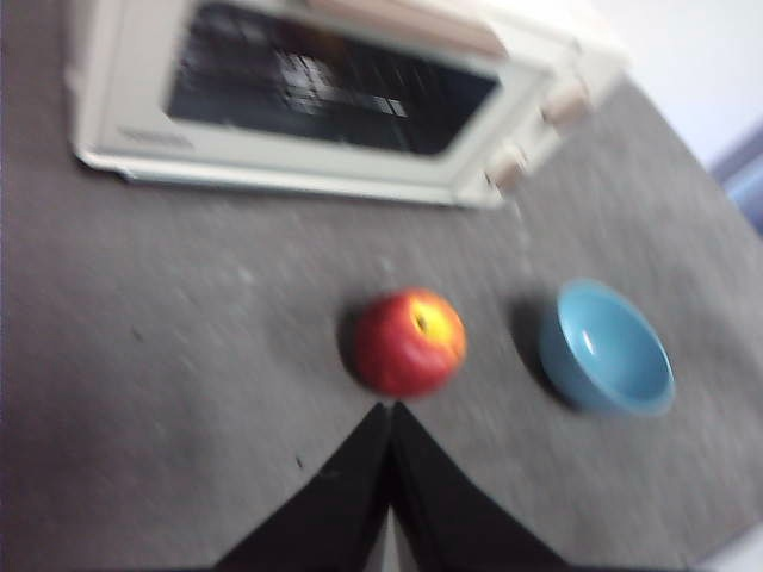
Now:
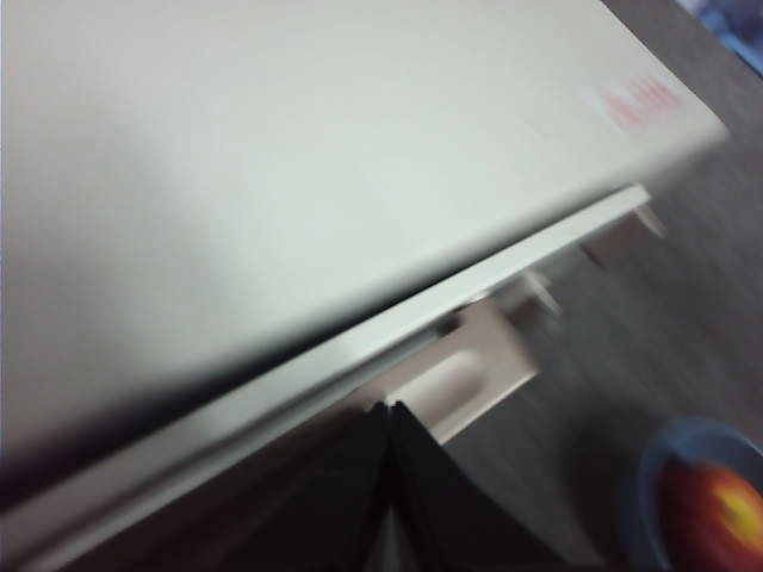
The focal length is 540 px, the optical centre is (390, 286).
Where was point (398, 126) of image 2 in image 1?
out of view
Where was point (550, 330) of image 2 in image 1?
[516, 249]
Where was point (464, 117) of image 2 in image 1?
out of view
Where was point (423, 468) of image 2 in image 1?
on the gripper
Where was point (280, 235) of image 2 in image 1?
out of view
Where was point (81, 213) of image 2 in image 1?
out of view
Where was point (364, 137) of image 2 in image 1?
out of view
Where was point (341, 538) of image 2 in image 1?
on the gripper
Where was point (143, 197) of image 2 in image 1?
out of view
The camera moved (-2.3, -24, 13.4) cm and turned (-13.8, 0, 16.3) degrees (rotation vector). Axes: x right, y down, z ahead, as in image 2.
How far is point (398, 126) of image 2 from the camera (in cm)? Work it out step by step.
Match in image 1: out of view, so can't triangulate
Depth ≈ 14.8 cm
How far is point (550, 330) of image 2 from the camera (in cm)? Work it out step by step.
Match in image 1: (516, 249)
Lens distortion: small
Corrected for the turn = (516, 249) rotated by (13.8, 0, -16.3) degrees = (488, 79)
Shift in y = 79 - 330 = -251 px
Pixels from centre = 79 - 286 = -207 px
Depth = (focal length × move down - pixels from centre × move ahead) / shift = (540 × (-24) - (-207) × 13.4) / (-251) = (-12960 - (-2773.8)) / (-251) = -10186.2 / (-251) = 40.6 cm
